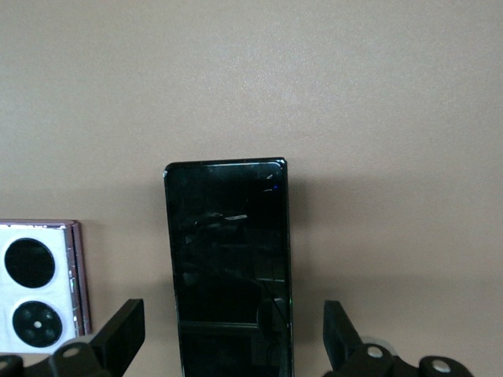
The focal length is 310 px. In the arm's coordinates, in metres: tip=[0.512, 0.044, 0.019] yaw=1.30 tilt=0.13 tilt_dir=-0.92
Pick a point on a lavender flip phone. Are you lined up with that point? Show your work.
Lavender flip phone: pixel (39, 286)
Spot straight below the gripper: (237, 294)
Gap right in the picture ≈ -0.122 m
Gap up in the picture ≈ 0.003 m
Picture right, in the arm's axes = (cos(yaw), sin(yaw)) = (cos(1.30), sin(1.30)) = (0.267, 0.964)
Picture up, in the arm's axes = (-sin(yaw), cos(yaw)) = (-0.964, 0.267)
Move = gap right · picture right + gap up · picture up = -0.122 · (0.267, 0.964) + 0.003 · (-0.964, 0.267) = (-0.035, -0.117) m
New position = tip + move = (0.512, 0.044) + (-0.035, -0.117) = (0.477, -0.073) m
Distance to move = √((-0.035)² + (-0.117)²) = 0.122 m
Lined up (within 0.02 m)? 0.122 ≥ 0.02, so no
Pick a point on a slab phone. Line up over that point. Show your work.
Slab phone: pixel (229, 267)
Spot straight below the gripper: (237, 294)
Gap right in the picture ≈ -0.005 m
Gap up in the picture ≈ 0.016 m
Picture right, in the arm's axes = (cos(yaw), sin(yaw)) = (cos(1.30), sin(1.30)) = (0.267, 0.964)
Picture up, in the arm's axes = (-sin(yaw), cos(yaw)) = (-0.964, 0.267)
Move = gap right · picture right + gap up · picture up = -0.005 · (0.267, 0.964) + 0.016 · (-0.964, 0.267) = (-0.017, -0.001) m
New position = tip + move = (0.512, 0.044) + (-0.017, -0.001) = (0.495, 0.043) m
Distance to move = √((-0.017)² + (-0.001)²) = 0.017 m
Lined up to begin with (within 0.02 m)? 0.017 < 0.02, so yes
